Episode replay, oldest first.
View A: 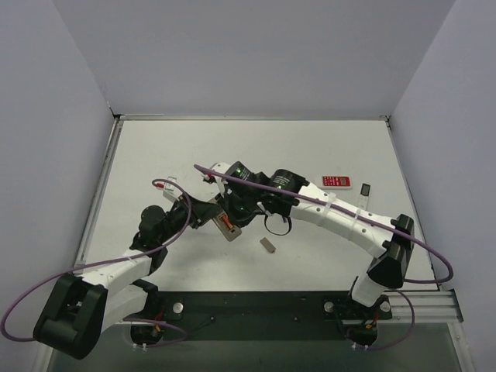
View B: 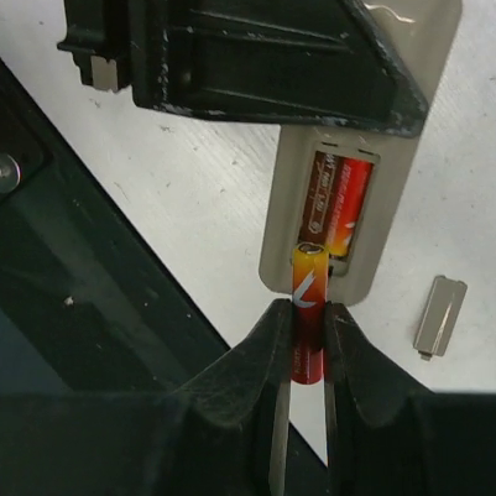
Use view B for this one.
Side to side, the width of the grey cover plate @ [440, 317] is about 0.023 m.
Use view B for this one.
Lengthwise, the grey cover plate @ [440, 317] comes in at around 0.059 m.
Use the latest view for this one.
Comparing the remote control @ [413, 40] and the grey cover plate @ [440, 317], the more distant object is the grey cover plate.
